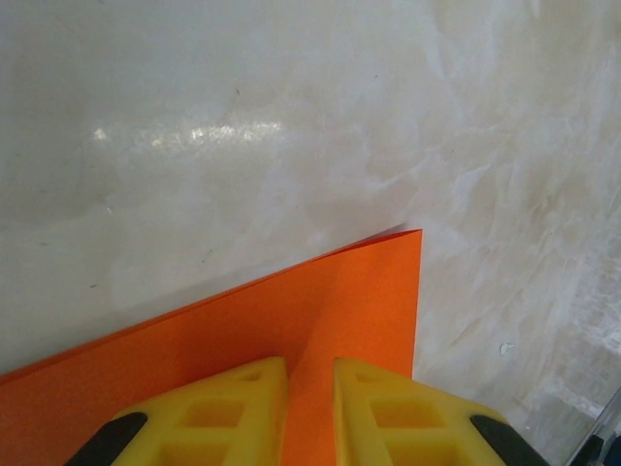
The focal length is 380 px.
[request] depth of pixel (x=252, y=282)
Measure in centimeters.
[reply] Pixel (x=252, y=282) has a depth from the camera of 8.1cm.
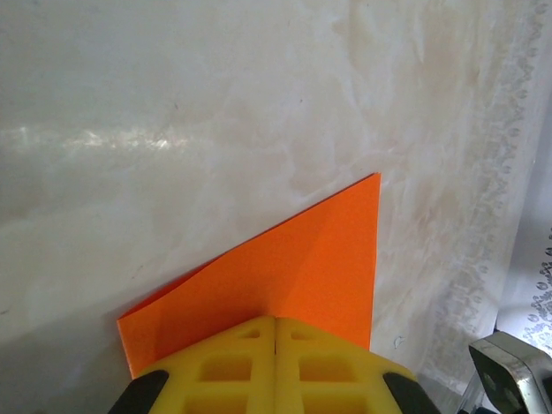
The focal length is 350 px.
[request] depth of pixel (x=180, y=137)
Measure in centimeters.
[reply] Pixel (x=180, y=137) has a depth from the camera of 6.4cm.
